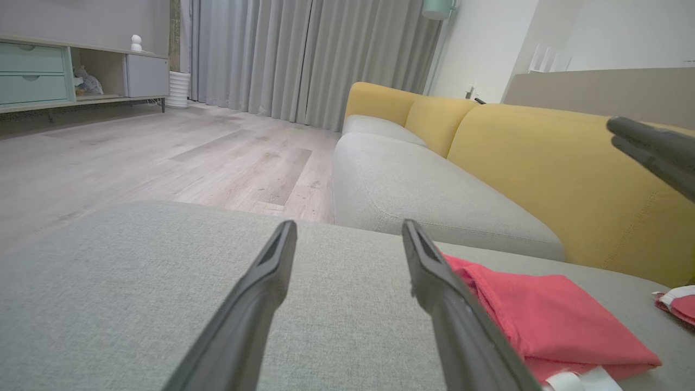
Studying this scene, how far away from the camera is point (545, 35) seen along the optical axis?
151.3 cm

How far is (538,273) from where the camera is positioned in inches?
15.66

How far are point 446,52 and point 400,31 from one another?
674 millimetres

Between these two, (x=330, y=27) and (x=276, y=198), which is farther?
(x=330, y=27)

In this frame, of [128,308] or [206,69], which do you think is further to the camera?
[206,69]

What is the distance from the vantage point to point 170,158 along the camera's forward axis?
149.1 centimetres

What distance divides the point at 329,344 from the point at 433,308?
0.522 feet

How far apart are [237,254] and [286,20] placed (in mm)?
3674

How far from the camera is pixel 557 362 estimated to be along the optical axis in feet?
0.698

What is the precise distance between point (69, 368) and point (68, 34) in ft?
8.769

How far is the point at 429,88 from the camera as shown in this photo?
322.2 centimetres

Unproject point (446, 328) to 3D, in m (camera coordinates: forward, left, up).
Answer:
(0.069, -0.026, -0.032)

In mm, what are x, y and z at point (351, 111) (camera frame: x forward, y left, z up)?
(2826, -42, 1026)

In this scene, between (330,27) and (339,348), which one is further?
(330,27)

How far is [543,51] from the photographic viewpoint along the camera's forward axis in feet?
5.071

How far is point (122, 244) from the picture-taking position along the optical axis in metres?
0.281

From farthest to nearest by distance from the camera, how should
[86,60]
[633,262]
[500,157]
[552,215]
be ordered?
[86,60], [500,157], [552,215], [633,262]

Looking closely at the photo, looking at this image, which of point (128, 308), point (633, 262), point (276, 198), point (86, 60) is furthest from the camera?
point (86, 60)

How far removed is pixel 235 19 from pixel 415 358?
3970mm

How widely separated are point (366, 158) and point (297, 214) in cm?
43.3

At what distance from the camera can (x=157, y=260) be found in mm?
264

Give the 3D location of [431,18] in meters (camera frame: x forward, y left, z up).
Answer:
(2.999, -0.980, 2.186)

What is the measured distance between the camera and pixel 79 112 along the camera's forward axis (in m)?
1.925
